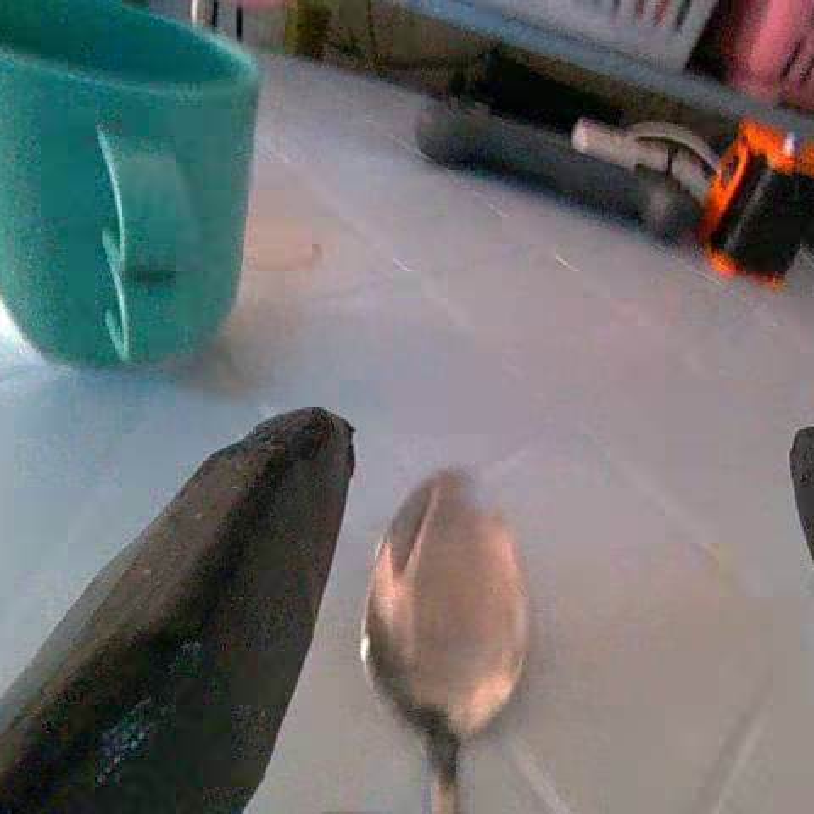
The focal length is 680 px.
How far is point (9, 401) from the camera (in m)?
0.196
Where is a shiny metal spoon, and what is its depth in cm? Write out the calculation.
Position in the image: (446, 611)
Edge pixels: (362, 628), (526, 653)
Apparent size = √((526 - 362)² + (653 - 628)²) = 166 px
Actual size ≈ 4.3 cm
Depth = focal length · actual size / apparent size = 680 · 4.3 / 166 = 17.6 cm
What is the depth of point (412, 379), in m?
0.264
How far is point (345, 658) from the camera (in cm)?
16.4
